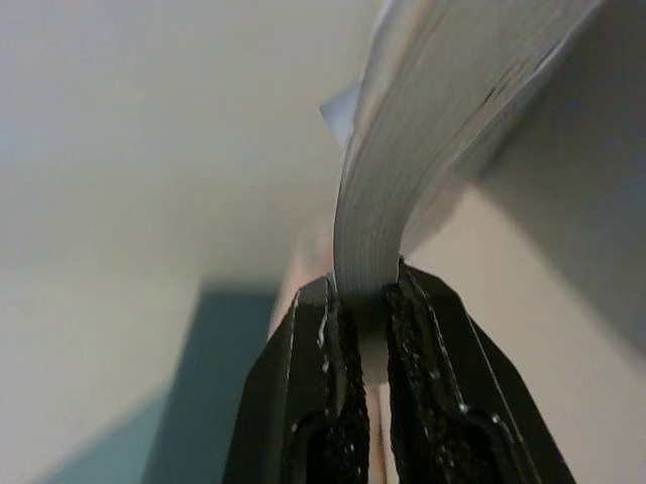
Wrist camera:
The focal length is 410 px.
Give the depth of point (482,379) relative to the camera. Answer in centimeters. 6.2
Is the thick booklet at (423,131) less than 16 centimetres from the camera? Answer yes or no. Yes
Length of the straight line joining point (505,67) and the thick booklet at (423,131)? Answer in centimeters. 1.5
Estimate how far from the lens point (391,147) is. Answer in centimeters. 6.9
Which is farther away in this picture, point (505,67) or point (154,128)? point (154,128)
